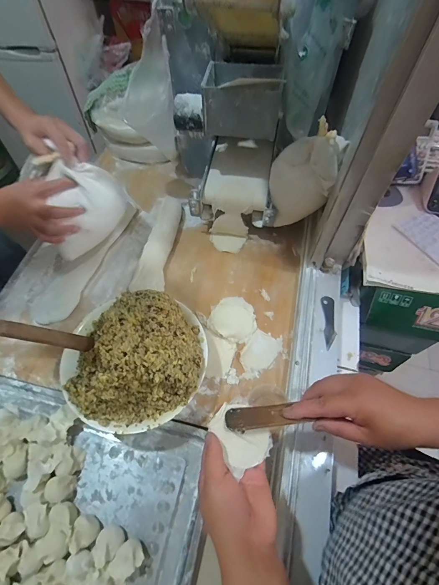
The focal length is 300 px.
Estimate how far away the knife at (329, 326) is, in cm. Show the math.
Opposite edges: (323, 296), (328, 349)
True size across the line of sight ≈ 9.9 cm
Apparent size = √((328 - 323)² + (349 - 296)²) = 53 px
Distance from the camera = focal length · true size / apparent size = 300 · 9.9 / 53 = 56.0 cm
